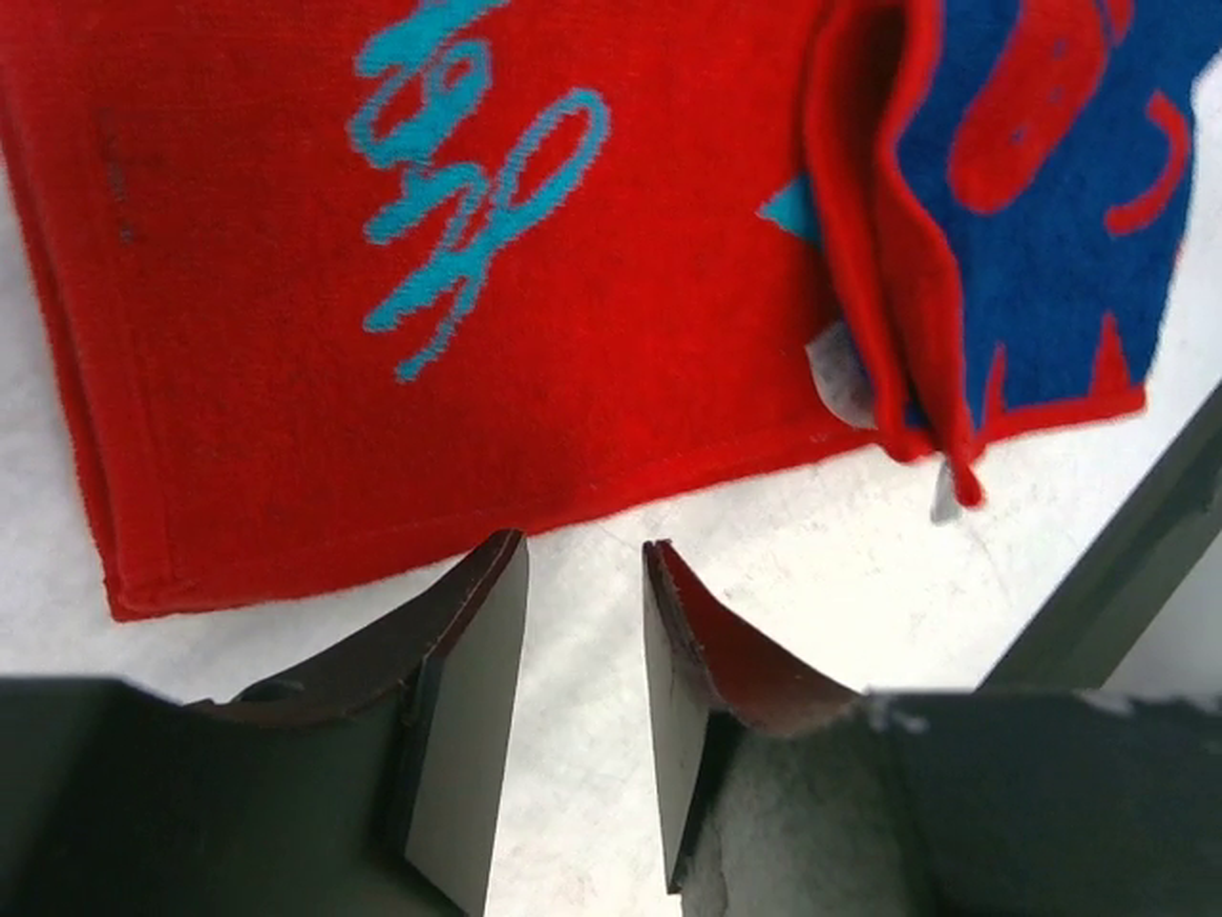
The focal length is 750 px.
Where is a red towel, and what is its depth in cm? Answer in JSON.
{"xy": [405, 281], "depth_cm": 14.0}
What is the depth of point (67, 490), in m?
0.123
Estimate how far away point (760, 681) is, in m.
0.078
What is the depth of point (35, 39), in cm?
10.2
